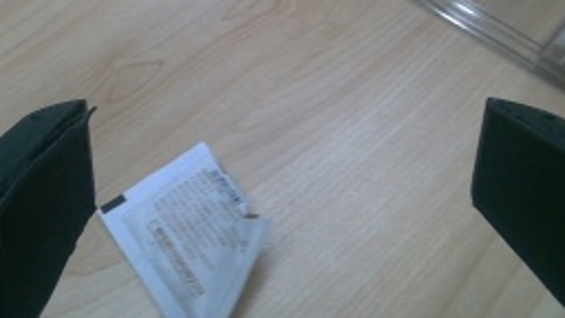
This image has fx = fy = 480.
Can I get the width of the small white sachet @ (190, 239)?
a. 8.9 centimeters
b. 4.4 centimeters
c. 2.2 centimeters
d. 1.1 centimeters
b. 4.4 centimeters
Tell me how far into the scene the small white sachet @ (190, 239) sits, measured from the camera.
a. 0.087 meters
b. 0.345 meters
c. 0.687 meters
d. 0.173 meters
d. 0.173 meters
